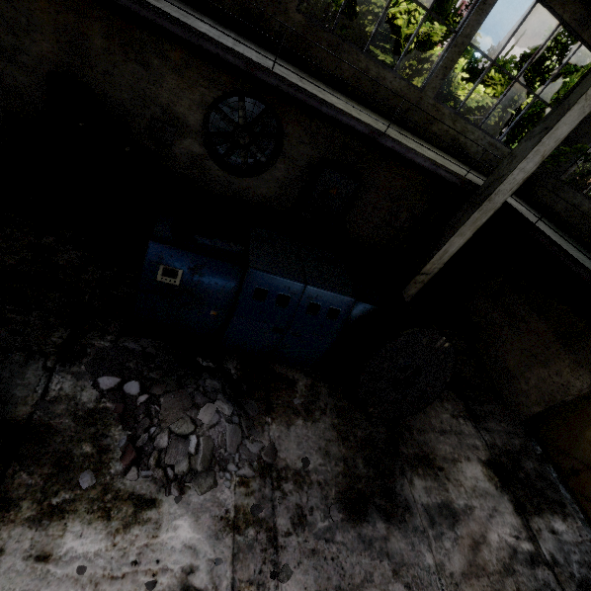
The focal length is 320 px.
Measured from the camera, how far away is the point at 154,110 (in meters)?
8.04

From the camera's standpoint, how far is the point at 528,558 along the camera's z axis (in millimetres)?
5793

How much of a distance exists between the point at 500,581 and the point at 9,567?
6.94m

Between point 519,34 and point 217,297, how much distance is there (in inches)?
4088

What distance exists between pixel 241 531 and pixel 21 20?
10.5 m

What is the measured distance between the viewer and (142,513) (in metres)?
3.81

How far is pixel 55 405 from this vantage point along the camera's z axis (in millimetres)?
4180

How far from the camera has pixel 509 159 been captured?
717 cm

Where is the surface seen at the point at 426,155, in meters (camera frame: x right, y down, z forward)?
(2.90, -3.10, 7.07)

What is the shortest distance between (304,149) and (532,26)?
3840 inches

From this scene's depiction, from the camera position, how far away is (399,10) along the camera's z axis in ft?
40.5

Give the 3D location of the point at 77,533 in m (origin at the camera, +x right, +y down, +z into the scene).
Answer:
(-2.41, 2.62, 3.44)

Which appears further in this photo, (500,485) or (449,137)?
(449,137)

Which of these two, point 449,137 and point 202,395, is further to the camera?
point 449,137

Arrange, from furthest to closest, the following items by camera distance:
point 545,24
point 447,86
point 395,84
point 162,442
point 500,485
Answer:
point 545,24
point 447,86
point 395,84
point 500,485
point 162,442

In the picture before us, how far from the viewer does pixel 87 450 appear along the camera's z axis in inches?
157

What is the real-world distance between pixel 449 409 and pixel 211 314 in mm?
6264

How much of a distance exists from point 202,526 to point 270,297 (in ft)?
10.8

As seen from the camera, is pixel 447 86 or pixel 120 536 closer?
pixel 120 536

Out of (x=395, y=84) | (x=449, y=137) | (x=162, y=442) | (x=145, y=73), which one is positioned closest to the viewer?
(x=162, y=442)

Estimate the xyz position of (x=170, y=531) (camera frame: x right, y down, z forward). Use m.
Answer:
(-1.53, 2.87, 3.80)

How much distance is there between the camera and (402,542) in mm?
4977

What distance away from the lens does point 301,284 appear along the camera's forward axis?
5.47m
